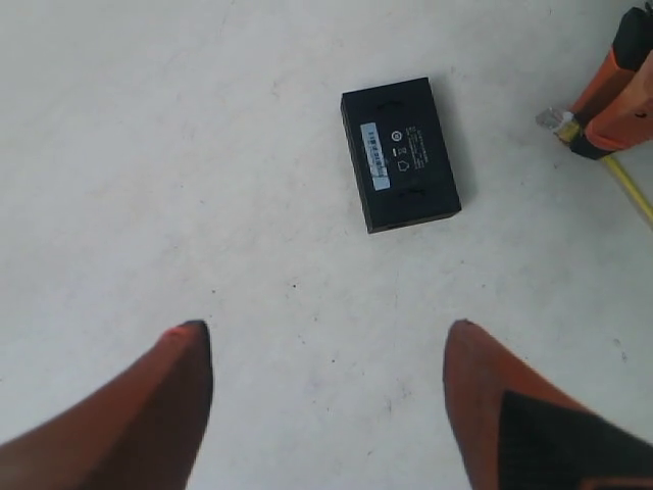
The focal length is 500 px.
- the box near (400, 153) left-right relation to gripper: right
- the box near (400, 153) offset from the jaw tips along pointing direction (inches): 7
